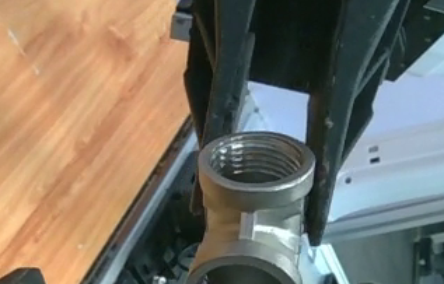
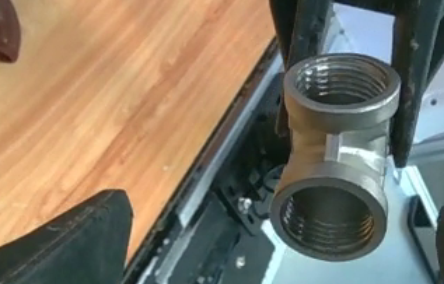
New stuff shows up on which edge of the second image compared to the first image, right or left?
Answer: left
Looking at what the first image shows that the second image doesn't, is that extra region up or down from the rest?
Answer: up
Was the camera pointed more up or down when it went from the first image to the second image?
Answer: down
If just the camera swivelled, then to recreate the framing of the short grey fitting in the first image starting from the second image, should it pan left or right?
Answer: right
